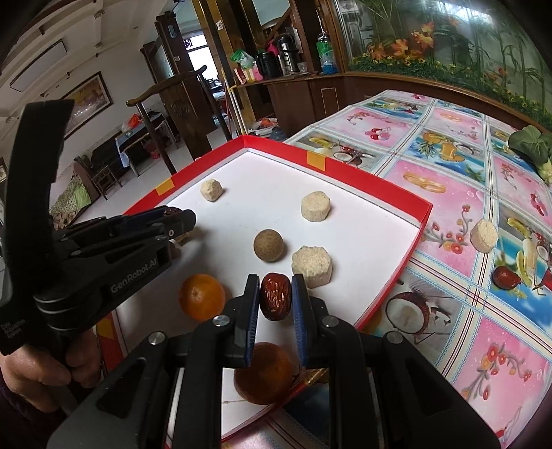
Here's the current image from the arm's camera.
pixel (295,360) distance from viewpoint (millimetres): 109
distance from pixel (295,360) to pixel (257,252) (millimetres): 79
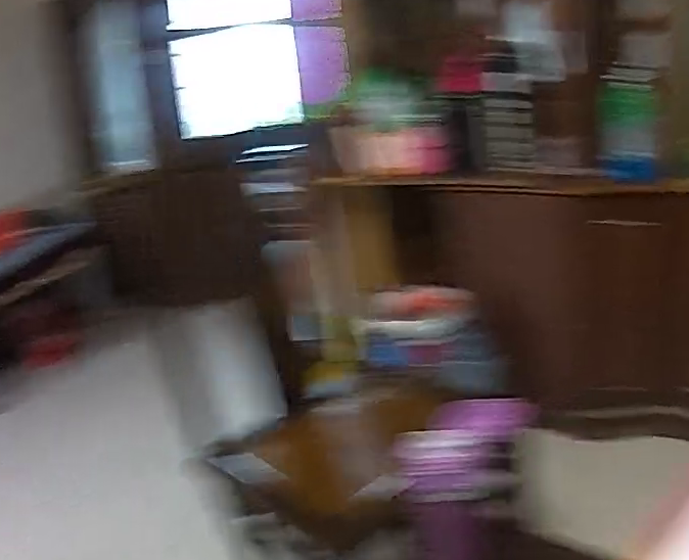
pixel (178,385) distance from viewpoint (millimetres): 2677
distance from pixel (247,117) to pixel (69,326) (millimetres): 1907
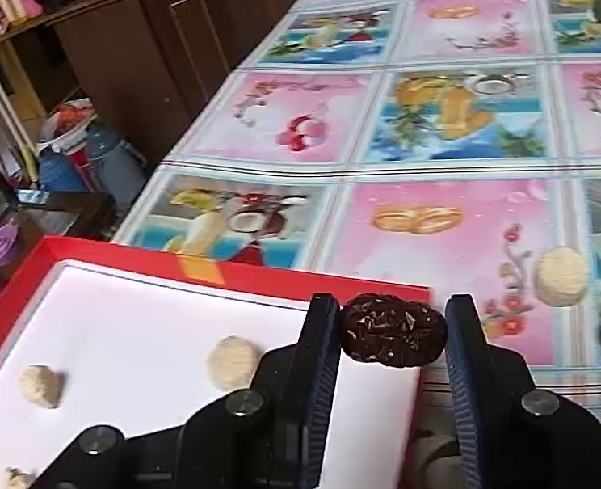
pixel (76,310) distance from viewpoint (millimetres): 301
distance from pixel (228,39) to pixel (115,86) (millimetres): 438
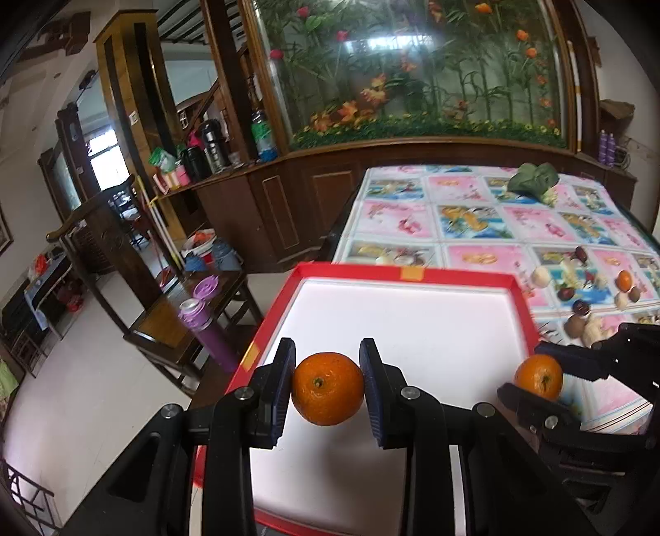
pixel (313,203) distance from viewpoint (millimetres): 1512
distance from pixel (388,109) to pixel (481,300) (millimetres): 1300
